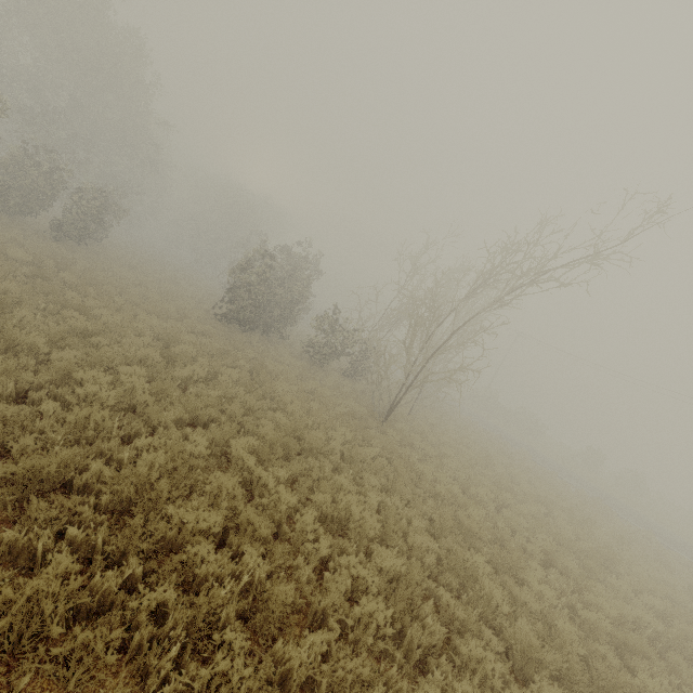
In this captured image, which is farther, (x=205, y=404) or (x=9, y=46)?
(x=9, y=46)

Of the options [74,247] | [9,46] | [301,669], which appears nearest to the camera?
[301,669]

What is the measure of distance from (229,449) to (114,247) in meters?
30.3

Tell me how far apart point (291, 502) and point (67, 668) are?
132 inches

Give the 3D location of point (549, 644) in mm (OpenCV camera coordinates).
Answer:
(3644, 5354, 6219)

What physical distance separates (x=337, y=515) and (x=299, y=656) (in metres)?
3.12

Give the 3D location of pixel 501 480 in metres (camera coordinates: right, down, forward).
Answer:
(6.75, 5.81, 15.06)

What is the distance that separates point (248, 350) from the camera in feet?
53.2

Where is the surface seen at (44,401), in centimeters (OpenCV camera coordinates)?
(-500, 91, 575)

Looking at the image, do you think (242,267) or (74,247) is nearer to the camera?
(242,267)

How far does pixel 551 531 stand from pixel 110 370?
13911 millimetres

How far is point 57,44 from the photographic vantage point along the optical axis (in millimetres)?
23859

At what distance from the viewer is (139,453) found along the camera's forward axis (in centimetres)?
593

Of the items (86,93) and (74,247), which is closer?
(74,247)

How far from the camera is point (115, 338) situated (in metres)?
10.1

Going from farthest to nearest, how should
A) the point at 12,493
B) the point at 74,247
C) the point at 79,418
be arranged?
the point at 74,247 > the point at 79,418 > the point at 12,493

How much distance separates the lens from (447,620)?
5.77 m

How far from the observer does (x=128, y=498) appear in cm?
491

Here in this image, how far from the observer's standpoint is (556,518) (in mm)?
13859

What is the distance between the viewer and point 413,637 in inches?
188

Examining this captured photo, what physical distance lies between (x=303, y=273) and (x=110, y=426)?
19.0 meters

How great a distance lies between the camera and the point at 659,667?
22.8ft
